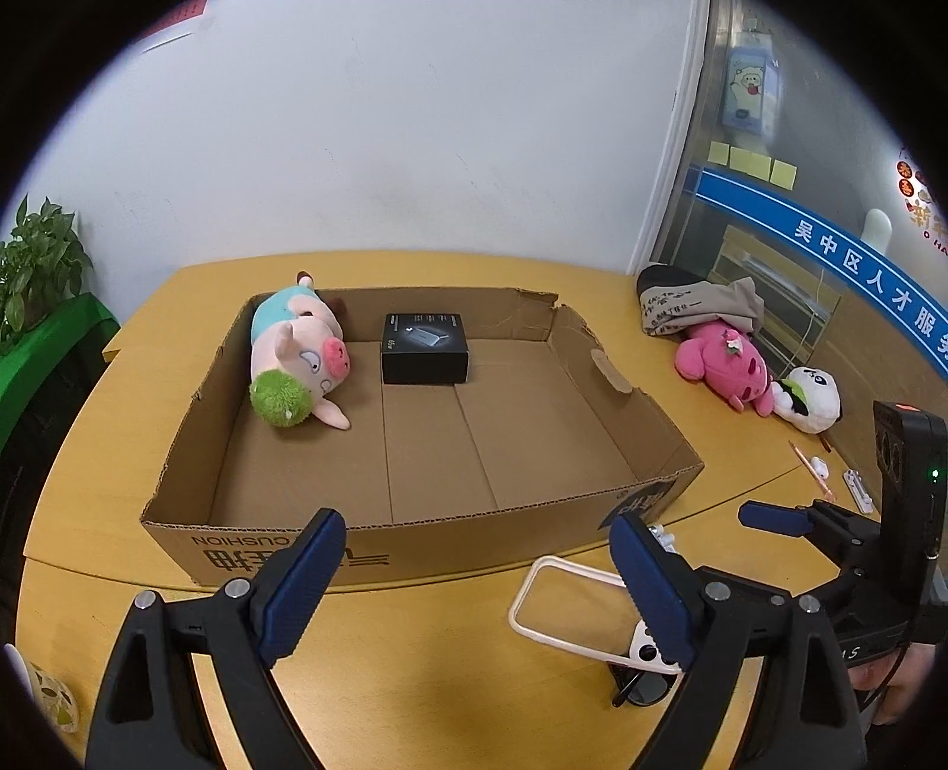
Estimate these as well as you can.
Question: If the pink plush were pushed toward the right edge of the photo, would it get horizontally farther from the plush pig?
Answer: Yes.

Question: If an editor dragged the two together until they overlapped, respecting occlusion by depth, which of the plush pig or the pink plush would get covered?
Answer: The pink plush.

Question: Which side of centre would the pink plush appear on in a copy of this photo wrongly mirrored left-to-right once, left or right?
Answer: Left.

Question: Which would a tape measure from the camera show a bigger reading for, the pink plush or the plush pig?
Answer: The pink plush.

Question: If this photo were rotated a quarter turn clockwise, which part would the plush pig end up in, top or bottom?
Answer: Top.

